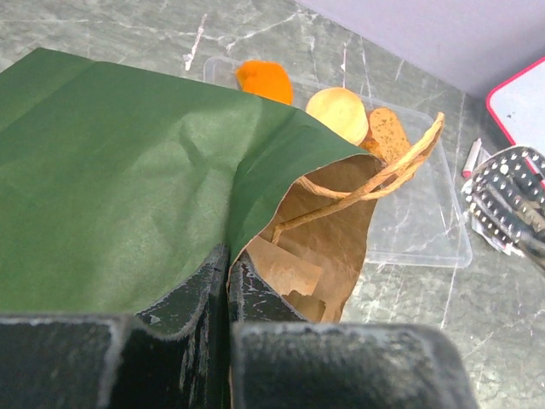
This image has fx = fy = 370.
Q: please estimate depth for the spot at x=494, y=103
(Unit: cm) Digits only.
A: 64
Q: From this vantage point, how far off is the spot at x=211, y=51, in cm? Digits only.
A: 46
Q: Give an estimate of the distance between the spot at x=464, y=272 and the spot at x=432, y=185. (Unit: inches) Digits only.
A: 5
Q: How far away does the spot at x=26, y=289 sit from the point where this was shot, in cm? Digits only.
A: 20
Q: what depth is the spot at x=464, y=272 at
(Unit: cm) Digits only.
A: 53
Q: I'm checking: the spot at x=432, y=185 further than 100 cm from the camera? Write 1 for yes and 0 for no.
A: 0
